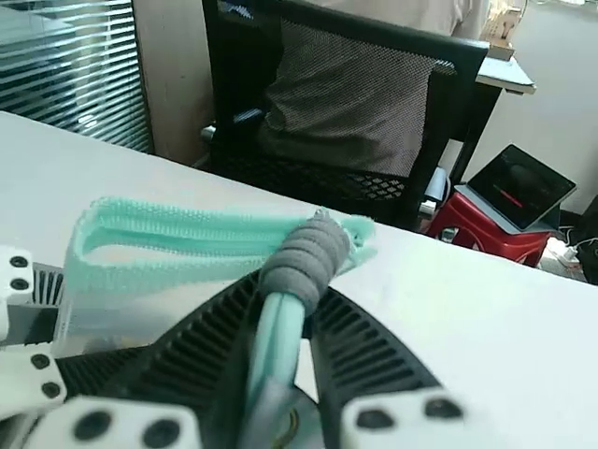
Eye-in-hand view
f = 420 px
### Tell me how far into the scene the spot at 186,397 sits, measured from the camera.
A) 85 mm
B) 27 mm
C) 151 mm
D) 47 mm
A) 85 mm

### Tell me how far into the scene the spot at 421,416 sits, measured from the camera.
A) 77 mm
B) 40 mm
A) 77 mm

### Tell me how far into the scene the spot at 510,211 sits, measured from the camera.
A) 1179 mm
B) 552 mm
A) 1179 mm

### Tell me how far into the scene the spot at 453,22 sits, measured from the camera.
A) 407 mm
B) 793 mm
B) 793 mm

